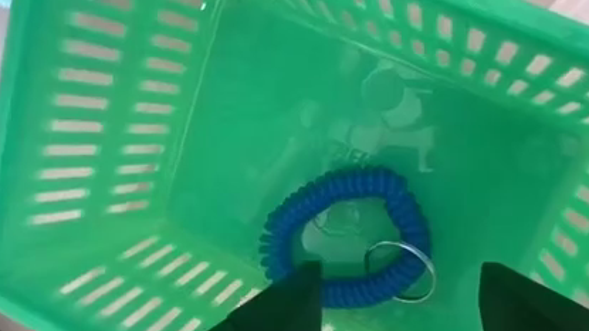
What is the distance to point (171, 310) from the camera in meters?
0.141

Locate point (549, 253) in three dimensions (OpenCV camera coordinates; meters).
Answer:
(0.074, 0.025, 0.123)

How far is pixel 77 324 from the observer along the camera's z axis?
12.7 cm

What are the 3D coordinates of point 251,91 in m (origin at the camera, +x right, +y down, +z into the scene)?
(-0.013, -0.024, 0.157)

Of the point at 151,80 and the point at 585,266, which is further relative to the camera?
the point at 151,80

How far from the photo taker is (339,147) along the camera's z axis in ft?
0.486

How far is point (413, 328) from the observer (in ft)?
0.479

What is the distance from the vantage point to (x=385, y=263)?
145 millimetres

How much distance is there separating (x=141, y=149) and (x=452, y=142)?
0.099 metres

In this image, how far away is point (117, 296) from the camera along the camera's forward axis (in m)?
0.140

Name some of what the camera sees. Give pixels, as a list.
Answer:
- key ring [342, 239]

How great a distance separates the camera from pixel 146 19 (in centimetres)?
13.9

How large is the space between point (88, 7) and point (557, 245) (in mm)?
138

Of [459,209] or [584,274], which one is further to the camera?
[459,209]

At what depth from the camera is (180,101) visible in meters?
0.161

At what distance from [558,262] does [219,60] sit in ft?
0.399

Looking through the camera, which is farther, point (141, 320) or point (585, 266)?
point (141, 320)
